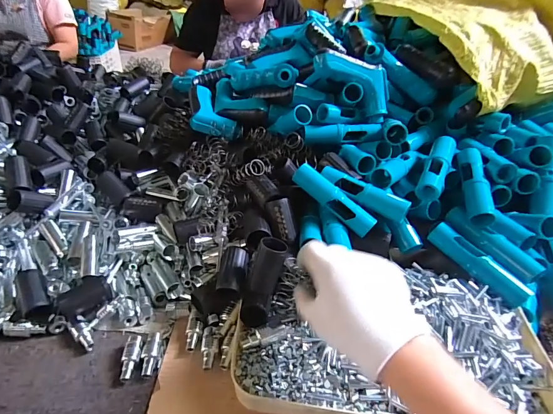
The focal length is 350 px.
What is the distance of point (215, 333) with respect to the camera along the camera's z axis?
0.430 m

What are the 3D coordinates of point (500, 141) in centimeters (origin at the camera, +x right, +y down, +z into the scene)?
(32.6, -9.6, 54.4)

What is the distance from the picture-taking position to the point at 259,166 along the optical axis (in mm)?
530

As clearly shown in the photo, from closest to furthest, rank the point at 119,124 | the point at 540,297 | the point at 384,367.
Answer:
the point at 384,367, the point at 540,297, the point at 119,124

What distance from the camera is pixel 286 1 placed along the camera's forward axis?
1.453 metres

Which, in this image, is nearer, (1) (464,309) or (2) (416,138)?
(1) (464,309)

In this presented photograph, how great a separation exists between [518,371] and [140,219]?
0.543 metres

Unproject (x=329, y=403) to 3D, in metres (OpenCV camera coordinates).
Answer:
(0.051, 0.192, 0.351)

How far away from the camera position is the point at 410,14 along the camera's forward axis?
0.667 m

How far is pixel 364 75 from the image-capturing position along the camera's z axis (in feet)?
1.790

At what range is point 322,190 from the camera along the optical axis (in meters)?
0.468

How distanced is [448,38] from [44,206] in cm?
69.6

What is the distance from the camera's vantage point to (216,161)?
572mm

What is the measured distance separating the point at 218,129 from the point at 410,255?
13.55 inches

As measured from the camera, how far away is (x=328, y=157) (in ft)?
1.727

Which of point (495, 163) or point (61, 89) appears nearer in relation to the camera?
point (495, 163)

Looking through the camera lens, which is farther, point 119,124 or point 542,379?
point 119,124

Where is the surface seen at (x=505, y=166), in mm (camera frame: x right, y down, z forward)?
(299, -53, 488)

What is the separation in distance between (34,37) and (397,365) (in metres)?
1.933

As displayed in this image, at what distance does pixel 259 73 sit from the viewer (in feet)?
1.955

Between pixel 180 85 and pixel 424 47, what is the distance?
1.604ft

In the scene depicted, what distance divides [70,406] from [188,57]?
4.818 ft

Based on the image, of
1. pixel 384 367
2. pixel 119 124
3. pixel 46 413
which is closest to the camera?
pixel 384 367
